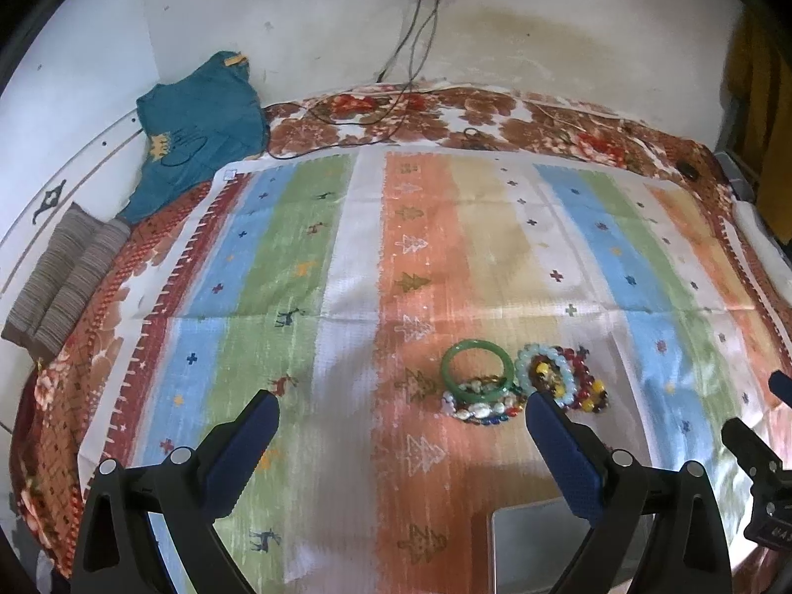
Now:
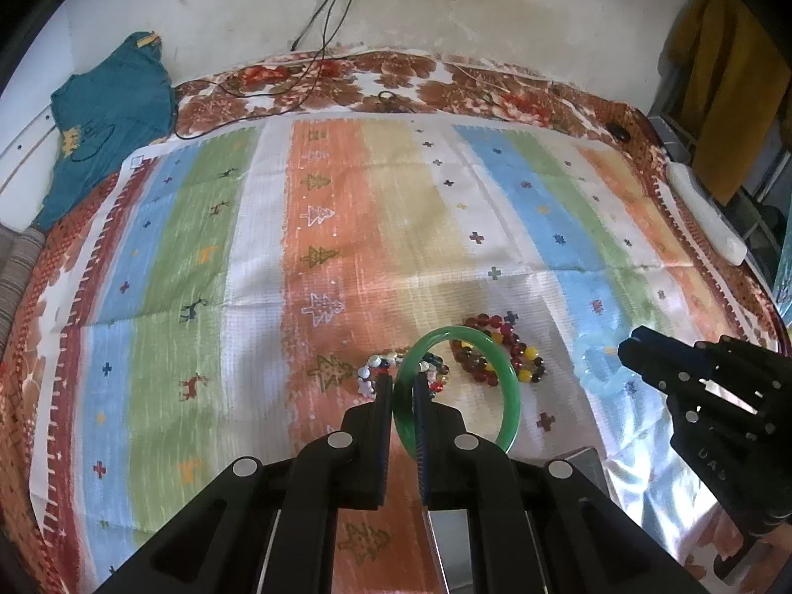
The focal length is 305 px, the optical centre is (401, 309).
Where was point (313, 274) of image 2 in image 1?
[407, 298]
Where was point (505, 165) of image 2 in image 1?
[583, 205]
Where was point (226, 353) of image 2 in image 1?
[319, 359]
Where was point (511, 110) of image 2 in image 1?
[587, 150]
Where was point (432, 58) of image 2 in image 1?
[512, 96]
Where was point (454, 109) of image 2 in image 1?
[534, 148]
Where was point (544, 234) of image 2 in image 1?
[617, 275]
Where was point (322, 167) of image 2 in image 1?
[415, 200]
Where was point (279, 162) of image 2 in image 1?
[374, 191]
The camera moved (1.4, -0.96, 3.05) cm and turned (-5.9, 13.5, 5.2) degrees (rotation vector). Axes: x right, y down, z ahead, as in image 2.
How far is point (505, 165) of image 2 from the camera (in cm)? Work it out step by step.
In image 1: (583, 205)
Lens distortion: too large to triangulate
Estimated depth: about 48.0 cm
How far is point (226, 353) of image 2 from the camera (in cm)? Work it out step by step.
In image 1: (319, 359)
Lens distortion: too large to triangulate
Estimated depth: about 25.1 cm
